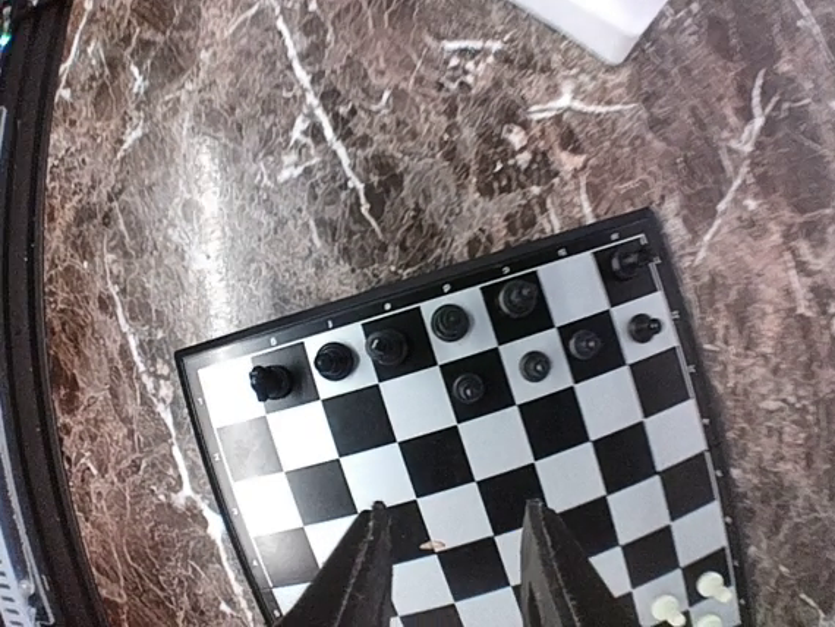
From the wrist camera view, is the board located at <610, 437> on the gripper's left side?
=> No.
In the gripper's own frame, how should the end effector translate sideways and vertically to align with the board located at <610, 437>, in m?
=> right 0.081, then down 0.095
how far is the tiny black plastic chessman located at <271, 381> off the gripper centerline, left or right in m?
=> left 0.090
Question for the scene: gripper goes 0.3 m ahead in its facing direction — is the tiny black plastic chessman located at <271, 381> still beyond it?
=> No.
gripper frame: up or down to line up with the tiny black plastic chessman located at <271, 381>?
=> down
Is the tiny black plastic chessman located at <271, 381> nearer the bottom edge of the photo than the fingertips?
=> No.
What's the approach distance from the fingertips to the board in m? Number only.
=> 0.125
